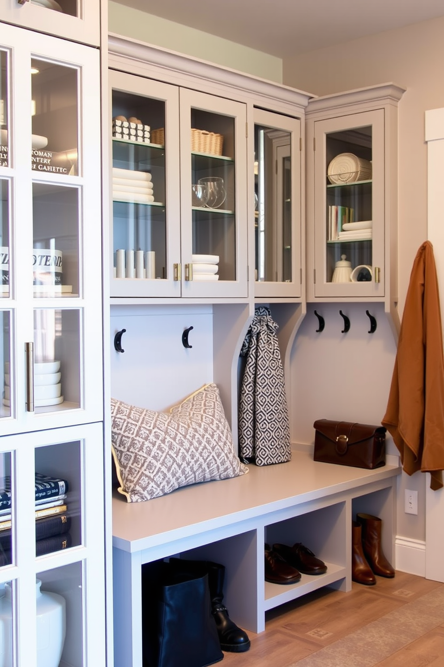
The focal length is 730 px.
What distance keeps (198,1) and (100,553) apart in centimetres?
230

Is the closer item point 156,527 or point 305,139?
point 156,527

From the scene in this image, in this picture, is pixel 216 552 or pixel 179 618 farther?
pixel 216 552

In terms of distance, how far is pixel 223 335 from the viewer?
11.5 feet

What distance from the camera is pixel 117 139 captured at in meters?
2.86

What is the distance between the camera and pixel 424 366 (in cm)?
334

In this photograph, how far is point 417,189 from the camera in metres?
3.44

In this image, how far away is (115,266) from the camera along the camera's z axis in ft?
9.29

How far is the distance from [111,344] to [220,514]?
2.98 feet

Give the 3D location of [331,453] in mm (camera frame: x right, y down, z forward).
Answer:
(543, 592, 3600)

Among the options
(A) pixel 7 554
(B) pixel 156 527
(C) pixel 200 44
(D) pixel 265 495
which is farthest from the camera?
(C) pixel 200 44

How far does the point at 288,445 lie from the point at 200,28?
206 centimetres

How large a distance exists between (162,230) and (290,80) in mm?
1485

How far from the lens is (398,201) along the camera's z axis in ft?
11.5

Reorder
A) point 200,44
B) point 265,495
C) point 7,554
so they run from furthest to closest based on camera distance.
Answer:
point 200,44, point 265,495, point 7,554

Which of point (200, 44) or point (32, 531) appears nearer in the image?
point (32, 531)

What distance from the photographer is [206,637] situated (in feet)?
8.59

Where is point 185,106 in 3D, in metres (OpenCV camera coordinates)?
(-0.15, -0.94, 3.02)

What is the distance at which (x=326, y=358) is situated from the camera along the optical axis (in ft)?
12.5

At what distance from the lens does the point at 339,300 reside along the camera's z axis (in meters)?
3.55

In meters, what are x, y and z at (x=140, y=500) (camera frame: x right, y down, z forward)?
(-0.32, 0.65, 2.82)

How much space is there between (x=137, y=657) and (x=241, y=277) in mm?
1632

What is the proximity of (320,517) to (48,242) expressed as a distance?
193cm
